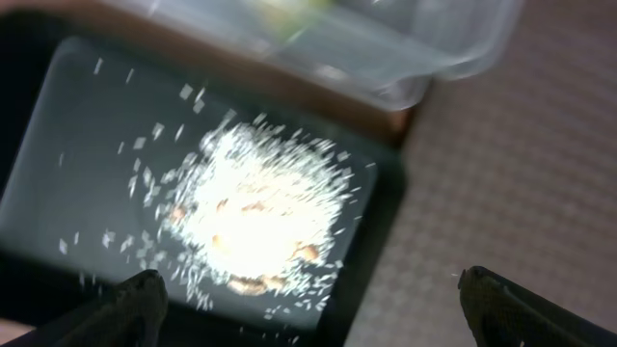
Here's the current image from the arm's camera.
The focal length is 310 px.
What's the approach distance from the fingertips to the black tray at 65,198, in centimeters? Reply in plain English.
That'd be 12.0cm.
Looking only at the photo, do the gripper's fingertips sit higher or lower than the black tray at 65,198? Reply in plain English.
The gripper's fingertips are lower in the photo.
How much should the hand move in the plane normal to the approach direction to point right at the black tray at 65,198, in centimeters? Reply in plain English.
Shift 17.5cm left and 4.0cm down.
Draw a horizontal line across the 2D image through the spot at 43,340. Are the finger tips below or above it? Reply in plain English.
The finger tips appear above the spot at 43,340 in the 2D image.
